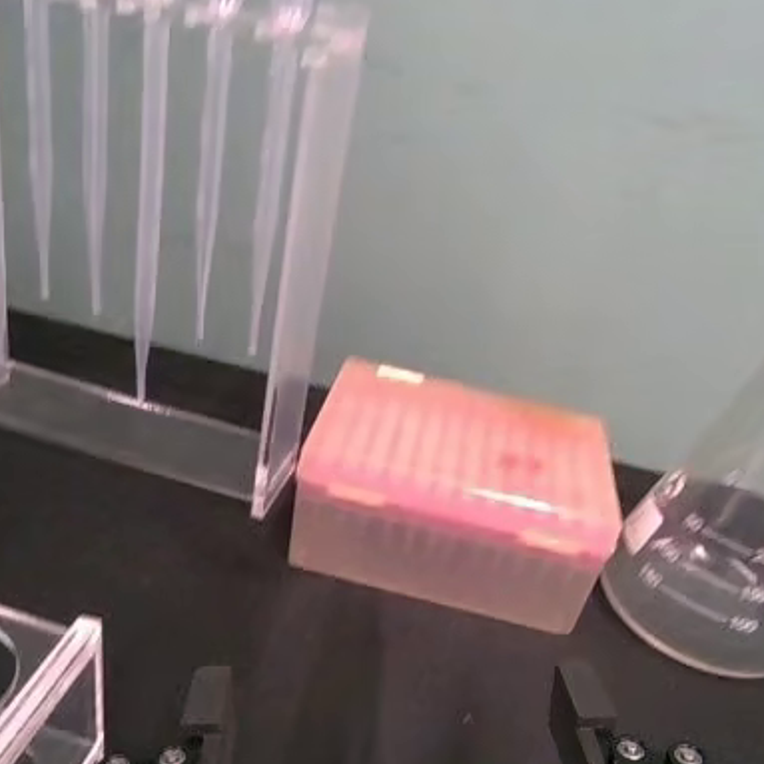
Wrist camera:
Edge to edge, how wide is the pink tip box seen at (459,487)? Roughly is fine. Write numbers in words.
One hundred eighteen millimetres.

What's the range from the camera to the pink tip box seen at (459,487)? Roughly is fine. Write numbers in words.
Two hundred eighty-four millimetres.

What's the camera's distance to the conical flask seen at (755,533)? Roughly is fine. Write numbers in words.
Two hundred sixty-nine millimetres.

